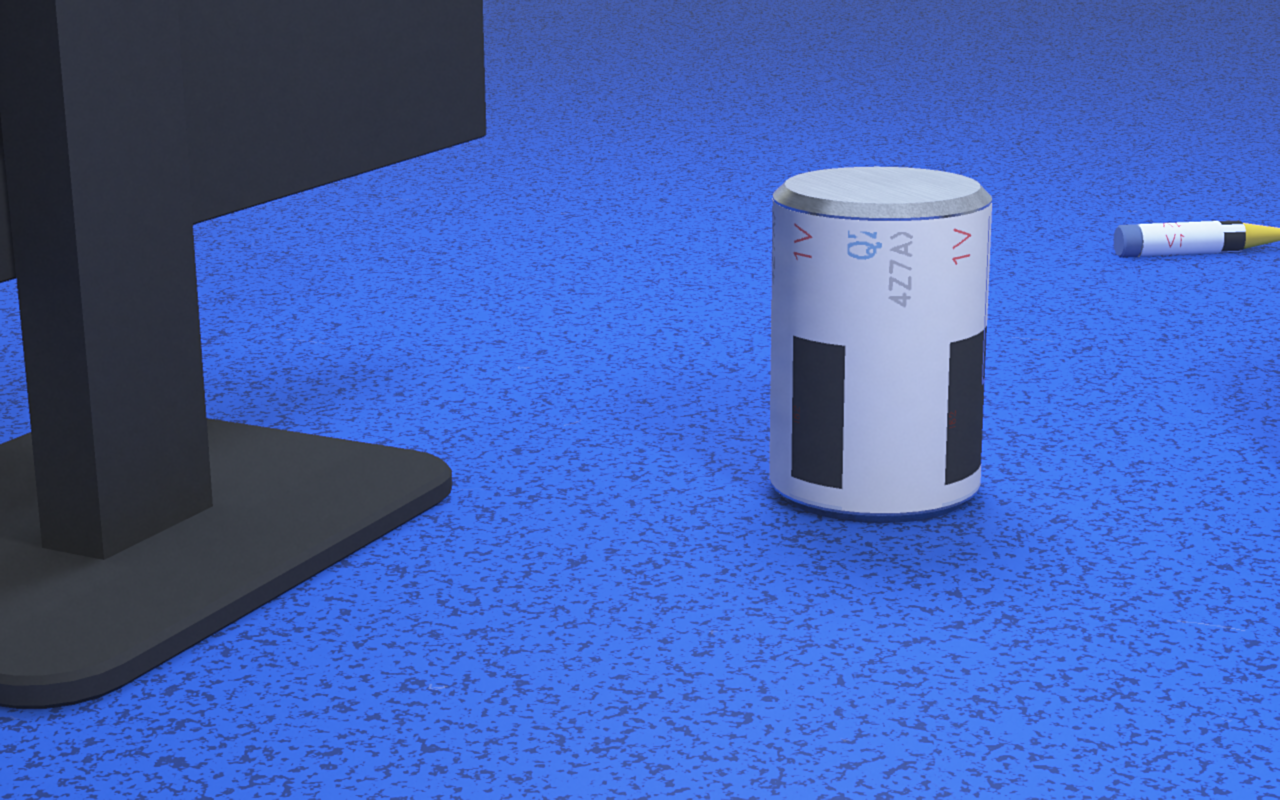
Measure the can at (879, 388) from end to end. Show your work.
Actual size ≈ 12.4 cm
Endpoints: (878, 522), (882, 167)
Size in the image = sqrt((882 - 878)^2 + (522 - 167)^2) = 355 px
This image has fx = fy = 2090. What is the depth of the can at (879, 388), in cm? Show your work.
Depth = focal length * actual size / size in the image = 2090 * 12.4 / 355 = 73.0 cm
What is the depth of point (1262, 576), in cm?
65.8
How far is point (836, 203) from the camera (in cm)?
68.0
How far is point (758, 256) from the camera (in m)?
1.098
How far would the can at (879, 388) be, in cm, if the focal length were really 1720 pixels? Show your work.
Depth = focal length * actual size / size in the image = 1720 * 12.4 / 355 = 60.1 cm
